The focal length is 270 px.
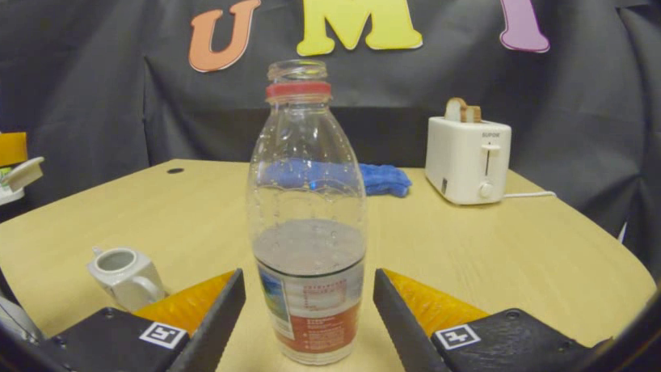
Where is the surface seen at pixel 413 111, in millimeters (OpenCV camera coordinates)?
(211, -207, 603)

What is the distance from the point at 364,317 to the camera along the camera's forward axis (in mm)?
210

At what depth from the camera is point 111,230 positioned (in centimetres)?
33.1

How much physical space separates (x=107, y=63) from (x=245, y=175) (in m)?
0.81

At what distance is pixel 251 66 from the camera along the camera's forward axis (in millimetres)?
710

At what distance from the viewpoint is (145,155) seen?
3.155 feet

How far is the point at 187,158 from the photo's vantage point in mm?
919

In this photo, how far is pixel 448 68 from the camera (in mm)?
528

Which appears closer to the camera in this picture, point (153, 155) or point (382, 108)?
point (382, 108)

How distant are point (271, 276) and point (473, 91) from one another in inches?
25.15

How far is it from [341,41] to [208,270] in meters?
0.67

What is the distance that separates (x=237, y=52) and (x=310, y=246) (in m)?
0.85

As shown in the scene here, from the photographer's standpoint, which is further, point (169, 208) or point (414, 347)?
point (169, 208)

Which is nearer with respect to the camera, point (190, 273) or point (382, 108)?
point (190, 273)

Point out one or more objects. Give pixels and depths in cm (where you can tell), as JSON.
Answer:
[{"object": "water bottle", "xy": [309, 218]}, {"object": "teapot", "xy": [125, 277]}, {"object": "table", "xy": [522, 259], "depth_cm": 25.5}]

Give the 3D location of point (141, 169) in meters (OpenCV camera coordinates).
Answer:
(-0.843, -0.061, 0.942)

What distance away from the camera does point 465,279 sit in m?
0.25

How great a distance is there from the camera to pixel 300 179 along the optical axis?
11.5 centimetres
